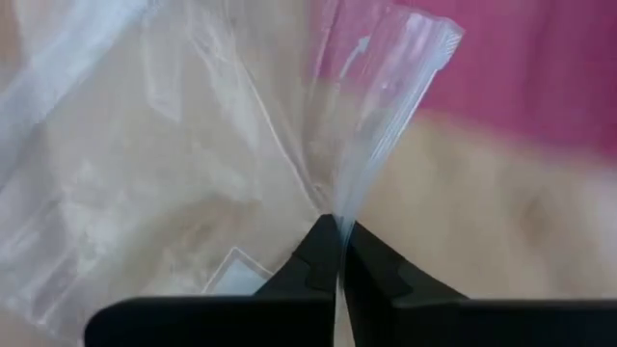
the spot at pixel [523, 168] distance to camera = 15.2 centimetres
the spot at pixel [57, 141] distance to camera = 12.3 centimetres
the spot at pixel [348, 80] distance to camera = 14.0 centimetres
